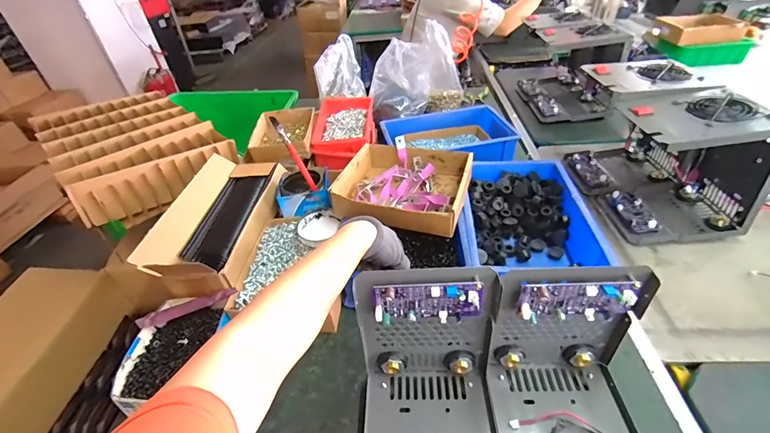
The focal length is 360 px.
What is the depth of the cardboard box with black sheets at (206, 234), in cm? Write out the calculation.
Endpoints: (278, 164), (174, 297)
Real span ≈ 30.6 cm
Span in the image = √((278 - 174)² + (297 - 164)²) = 169 px
Distance = focal length · real span / span in the image = 360 · 30.6 / 169 = 65.2 cm
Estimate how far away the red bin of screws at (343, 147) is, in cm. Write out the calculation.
Endpoints: (341, 97), (341, 169)
Real span ≈ 18.1 cm
Span in the image = 169 - 97 = 72 px
Distance = focal length · real span / span in the image = 360 · 18.1 / 72 = 90.5 cm
